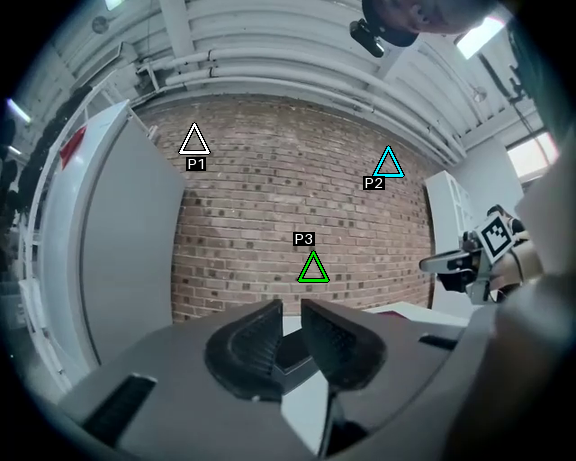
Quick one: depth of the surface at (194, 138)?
The camera is separated from the surface at (194, 138) by 796 mm.
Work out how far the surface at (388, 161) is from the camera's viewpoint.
In camera coordinates, the surface at (388, 161) has a depth of 1049 mm.
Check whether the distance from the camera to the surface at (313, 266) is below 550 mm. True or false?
false
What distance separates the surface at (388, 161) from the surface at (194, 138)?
As the crow flies, the surface at (388, 161) to the surface at (194, 138) is 1699 mm.
